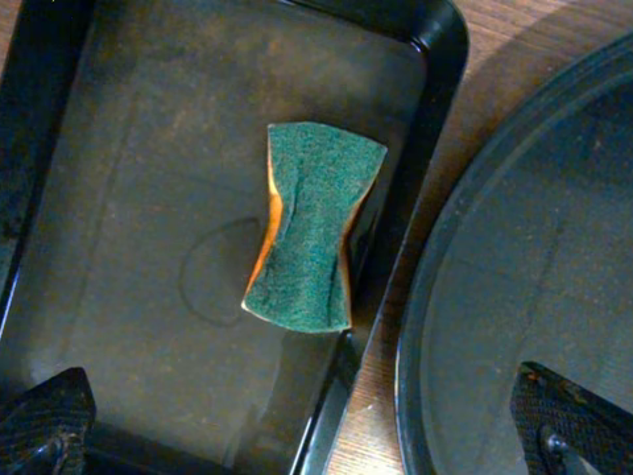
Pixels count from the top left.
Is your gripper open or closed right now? My gripper is open, with its two fingers spread wide apart.
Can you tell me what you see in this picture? A sponge with a green top and orange sides lies in a dark rectangular tray on a wooden surface, next to a large dark round object, with two dark gripper fingers at the bottom edge.
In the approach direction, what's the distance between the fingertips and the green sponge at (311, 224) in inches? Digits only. 4.2
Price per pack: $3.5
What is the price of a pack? A pack costs $3.5.
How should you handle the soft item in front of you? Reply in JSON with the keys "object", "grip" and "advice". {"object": "sponge", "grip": "gentle", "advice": "Close the fingers across its narrow middle and lift it straight up, squeezing only enough to hold it."}
